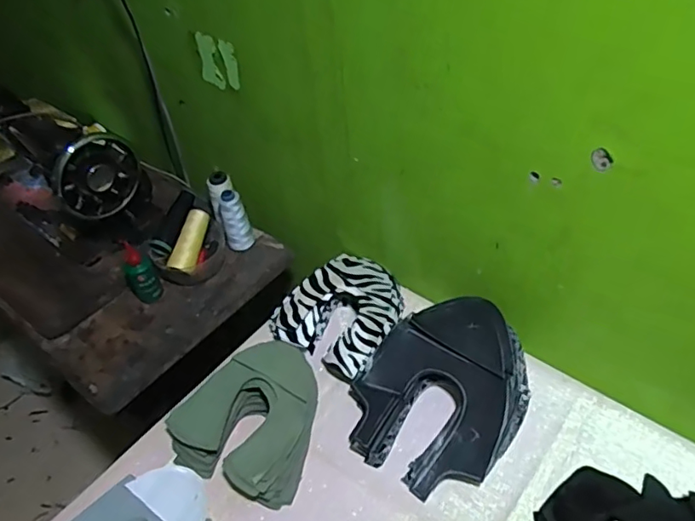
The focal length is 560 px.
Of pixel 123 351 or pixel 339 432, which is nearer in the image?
pixel 339 432

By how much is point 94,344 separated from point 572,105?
0.74m

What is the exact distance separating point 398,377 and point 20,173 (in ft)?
3.03

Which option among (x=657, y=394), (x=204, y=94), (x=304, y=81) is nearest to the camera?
(x=657, y=394)

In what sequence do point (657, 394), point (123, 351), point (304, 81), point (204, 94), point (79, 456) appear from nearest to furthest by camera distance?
point (657, 394), point (304, 81), point (123, 351), point (204, 94), point (79, 456)

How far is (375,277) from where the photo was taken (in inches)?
32.61

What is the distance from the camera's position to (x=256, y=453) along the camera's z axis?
26.15 inches

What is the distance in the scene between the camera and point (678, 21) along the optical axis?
0.43m

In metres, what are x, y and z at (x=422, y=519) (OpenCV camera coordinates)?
(0.085, 0.297, 0.643)

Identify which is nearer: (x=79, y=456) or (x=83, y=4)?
(x=83, y=4)

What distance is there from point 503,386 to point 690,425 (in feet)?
0.73

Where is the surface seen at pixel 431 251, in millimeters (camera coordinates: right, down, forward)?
(120, -13, 804)

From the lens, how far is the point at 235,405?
2.372 feet

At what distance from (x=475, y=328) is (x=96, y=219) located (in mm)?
625

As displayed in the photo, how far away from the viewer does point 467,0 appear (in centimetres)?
53.5

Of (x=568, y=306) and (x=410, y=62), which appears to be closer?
(x=410, y=62)

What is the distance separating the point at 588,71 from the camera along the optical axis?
1.634ft

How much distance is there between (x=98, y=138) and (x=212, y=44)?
233 mm

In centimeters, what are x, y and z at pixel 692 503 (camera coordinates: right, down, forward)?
(37.7, 26.6, 61.4)

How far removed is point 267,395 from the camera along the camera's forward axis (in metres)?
0.71

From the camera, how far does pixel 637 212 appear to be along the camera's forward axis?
553 mm

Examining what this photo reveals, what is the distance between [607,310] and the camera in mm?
669

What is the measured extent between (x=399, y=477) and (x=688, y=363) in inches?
13.99
